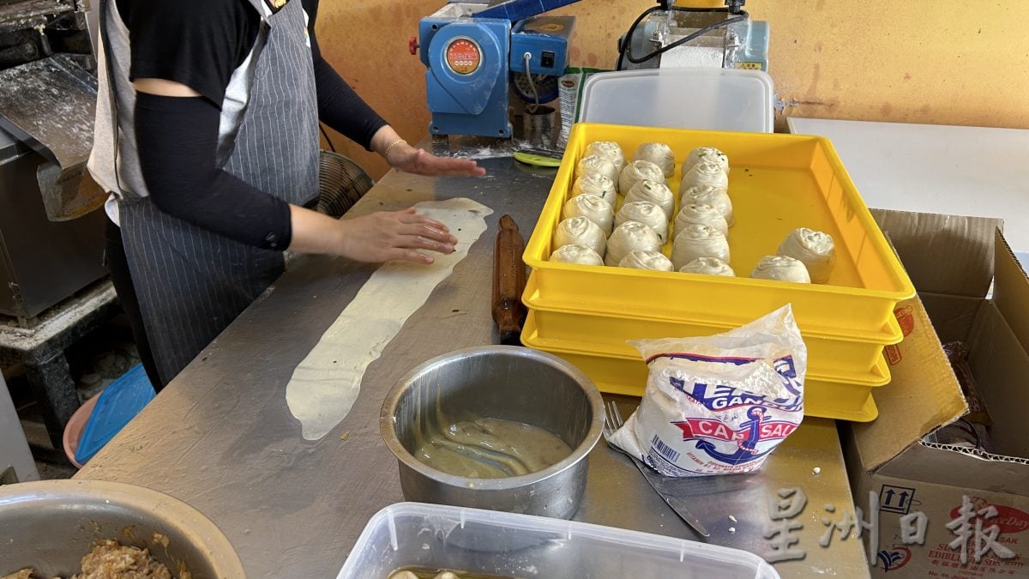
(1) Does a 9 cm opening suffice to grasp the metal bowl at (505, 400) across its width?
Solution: No.
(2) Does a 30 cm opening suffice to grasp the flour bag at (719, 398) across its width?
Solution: Yes.
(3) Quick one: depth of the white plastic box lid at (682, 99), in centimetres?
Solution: Somewhere near 144.5 cm.
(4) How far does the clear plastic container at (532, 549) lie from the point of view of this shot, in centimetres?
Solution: I'd say 76.4 cm.
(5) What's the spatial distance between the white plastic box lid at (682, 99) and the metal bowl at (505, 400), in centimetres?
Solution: Looks like 71.9 cm.
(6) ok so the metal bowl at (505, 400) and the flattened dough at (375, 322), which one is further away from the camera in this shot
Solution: Probably the flattened dough.
